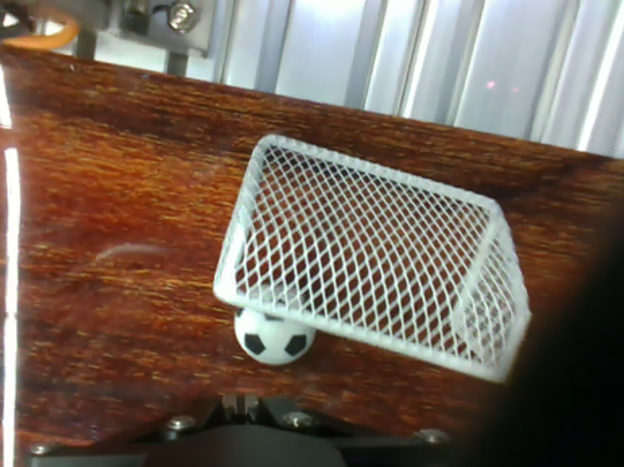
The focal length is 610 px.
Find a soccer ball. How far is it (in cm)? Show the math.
Pixel: (275, 335)
Opposite edges: (235, 331), (308, 350)
Span in pixels = √((308 - 235)² + (350 - 331)²) = 75 px
Physical span ≈ 3.2 cm
Distance from the camera = focal length · physical span / span in pixels = 610 · 3.2 / 75 = 26.0 cm
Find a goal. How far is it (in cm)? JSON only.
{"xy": [375, 256], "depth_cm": 27.4}
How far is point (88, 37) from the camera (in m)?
0.263
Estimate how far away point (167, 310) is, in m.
0.284
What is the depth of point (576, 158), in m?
0.270
